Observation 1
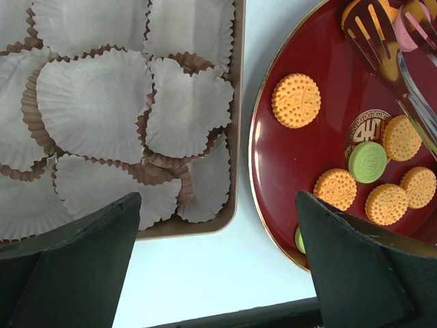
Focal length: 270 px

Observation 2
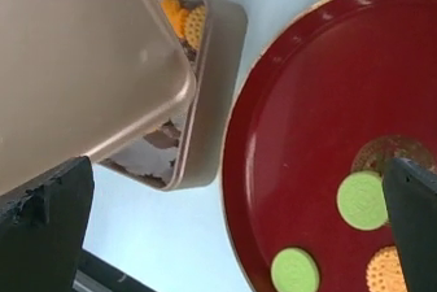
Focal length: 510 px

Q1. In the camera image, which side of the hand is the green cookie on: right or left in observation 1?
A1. Right.

